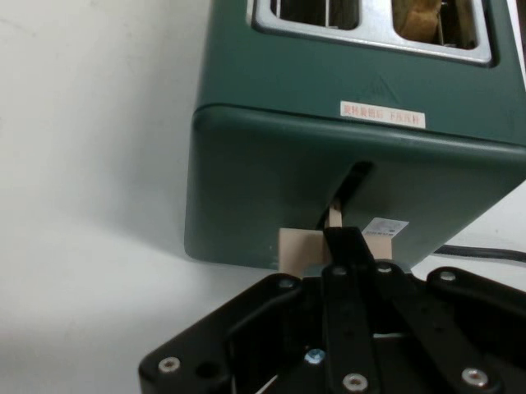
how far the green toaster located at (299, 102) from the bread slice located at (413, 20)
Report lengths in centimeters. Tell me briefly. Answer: Looks like 8.6 centimeters.
